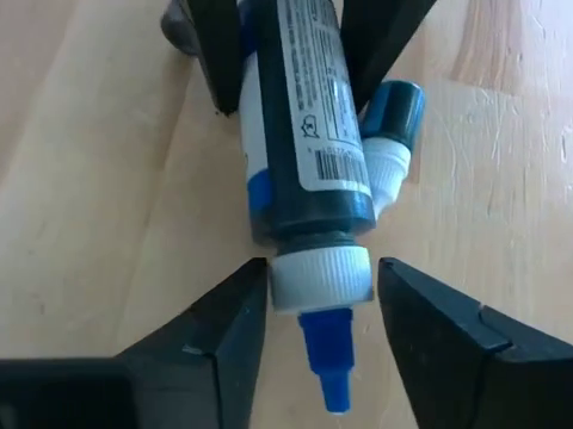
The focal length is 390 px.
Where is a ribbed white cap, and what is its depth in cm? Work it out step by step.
Location: (321, 278)
Edge pixels: (271, 284), (370, 273)
Size in the image = sqrt((370 - 271)^2 + (284 - 273)^2) = 100 px
Real size: about 2.4 cm
Distance = focal length * real size / size in the image = 390 * 2.4 / 100 = 9.4 cm
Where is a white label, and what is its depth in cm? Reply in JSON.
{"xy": [324, 117], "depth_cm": 9.7}
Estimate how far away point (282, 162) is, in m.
0.095
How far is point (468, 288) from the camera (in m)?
0.127
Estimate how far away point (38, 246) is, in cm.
11.2
